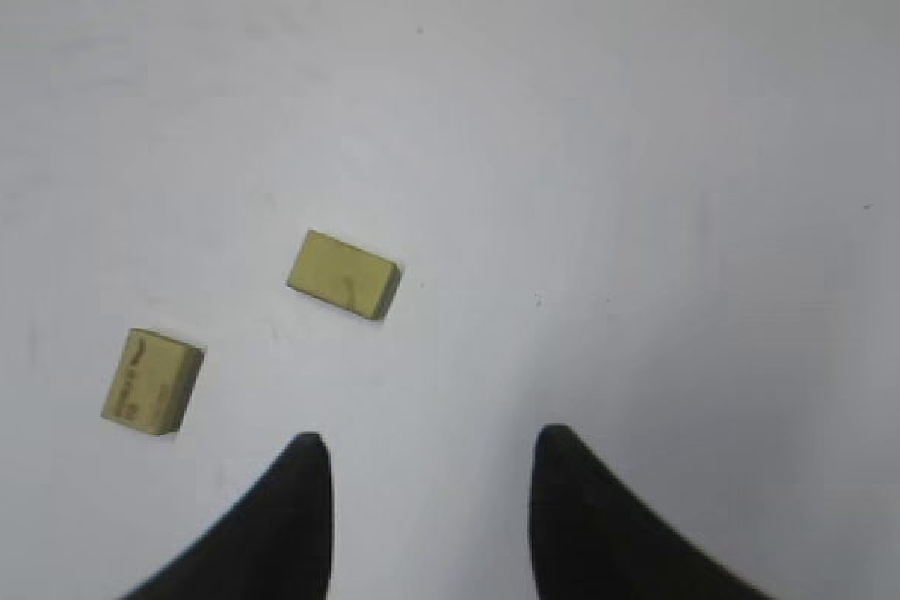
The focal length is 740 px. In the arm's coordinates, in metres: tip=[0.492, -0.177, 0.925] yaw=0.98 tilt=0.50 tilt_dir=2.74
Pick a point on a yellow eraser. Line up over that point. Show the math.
Yellow eraser: at (157, 369)
Spot straight below the gripper: (465, 433)
Offset right in the image ≈ -0.104 m
Offset up in the image ≈ 0.022 m
Image right, in the arm's axes = (cos(yaw), sin(yaw)) = (cos(0.98), sin(0.98)) = (0.557, 0.830)
Image up, in the arm's axes = (-sin(yaw), cos(yaw)) = (-0.830, 0.557)
Move = offset right × image right + offset up × image up = -0.104 × (0.557, 0.830) + 0.022 × (-0.830, 0.557) = (-0.076, -0.074) m
Goal = tip + move = (0.492, -0.177) + (-0.076, -0.074) = (0.416, -0.251) m
Distance to move = √((-0.076)² + (-0.074)²) = 0.106 m
Lined up before the move (within 0.02 m)? 0.106 ≥ 0.02, so no
